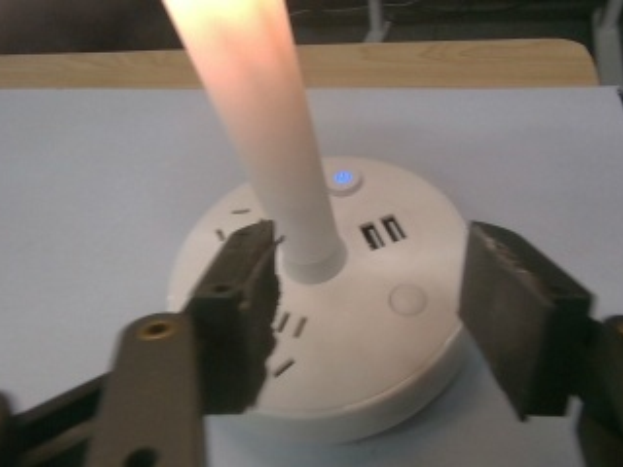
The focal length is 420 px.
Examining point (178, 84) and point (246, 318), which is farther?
point (178, 84)

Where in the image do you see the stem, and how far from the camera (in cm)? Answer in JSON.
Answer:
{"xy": [257, 117], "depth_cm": 10.0}

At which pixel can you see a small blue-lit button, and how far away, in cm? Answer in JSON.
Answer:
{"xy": [341, 179], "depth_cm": 18.1}

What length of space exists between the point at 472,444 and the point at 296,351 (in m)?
0.07

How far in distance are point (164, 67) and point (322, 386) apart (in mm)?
358

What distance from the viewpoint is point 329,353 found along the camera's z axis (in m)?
0.14

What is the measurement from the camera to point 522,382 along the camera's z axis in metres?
0.07

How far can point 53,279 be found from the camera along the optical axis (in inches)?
8.79

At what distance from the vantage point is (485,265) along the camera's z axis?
0.09m

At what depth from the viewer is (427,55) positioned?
13.05 inches

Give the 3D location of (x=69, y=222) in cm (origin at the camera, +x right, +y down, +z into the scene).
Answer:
(-14.0, -0.6, 24.9)

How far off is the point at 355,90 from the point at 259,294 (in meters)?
0.23

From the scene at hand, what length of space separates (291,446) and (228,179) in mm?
150

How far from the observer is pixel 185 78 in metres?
0.37

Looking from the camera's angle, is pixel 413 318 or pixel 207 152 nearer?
pixel 413 318

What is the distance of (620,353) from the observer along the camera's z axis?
2.37 inches

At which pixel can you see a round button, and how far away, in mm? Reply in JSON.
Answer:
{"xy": [403, 296], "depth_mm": 144}

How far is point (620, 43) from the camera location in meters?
1.25

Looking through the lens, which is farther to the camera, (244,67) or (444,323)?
(444,323)

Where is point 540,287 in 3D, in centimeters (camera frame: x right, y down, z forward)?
(3.9, 0.9, 7.1)
